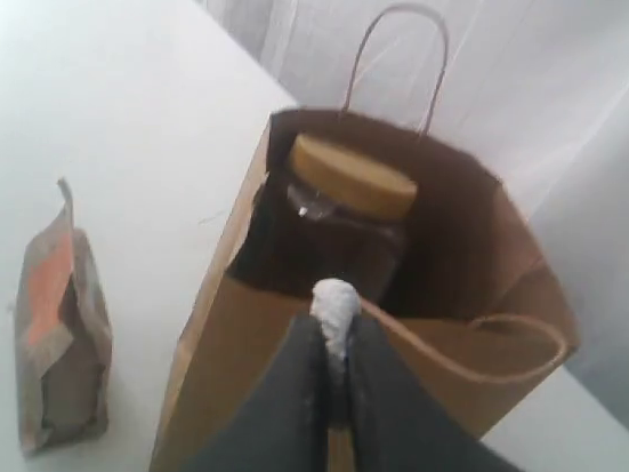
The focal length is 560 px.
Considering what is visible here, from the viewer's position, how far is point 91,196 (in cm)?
65.6

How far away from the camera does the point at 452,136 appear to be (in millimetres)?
812

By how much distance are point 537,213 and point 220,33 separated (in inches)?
24.43

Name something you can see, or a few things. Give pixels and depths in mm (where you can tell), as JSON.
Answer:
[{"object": "small white packet", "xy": [336, 302], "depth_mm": 115}, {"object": "gold-lidded clear jar", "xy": [354, 177]}]

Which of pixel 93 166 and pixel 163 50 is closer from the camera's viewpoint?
pixel 93 166

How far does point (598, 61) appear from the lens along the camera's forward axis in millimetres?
620

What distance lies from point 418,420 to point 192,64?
898 mm

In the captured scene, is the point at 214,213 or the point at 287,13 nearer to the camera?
the point at 214,213

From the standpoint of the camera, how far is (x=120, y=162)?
705mm

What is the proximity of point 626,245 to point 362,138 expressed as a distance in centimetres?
40.6

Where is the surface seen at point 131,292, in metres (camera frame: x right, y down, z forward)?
(-0.187, 0.057, 0.586)

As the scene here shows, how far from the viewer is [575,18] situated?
62.7 centimetres

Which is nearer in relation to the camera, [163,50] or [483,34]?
[483,34]

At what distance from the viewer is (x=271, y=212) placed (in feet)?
1.225

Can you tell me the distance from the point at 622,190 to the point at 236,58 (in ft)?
2.059

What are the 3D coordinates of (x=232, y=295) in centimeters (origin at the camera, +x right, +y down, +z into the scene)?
(-4.0, 2.9, 27.6)

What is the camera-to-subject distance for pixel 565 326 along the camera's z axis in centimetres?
33.7

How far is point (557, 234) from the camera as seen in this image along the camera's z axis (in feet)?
2.340
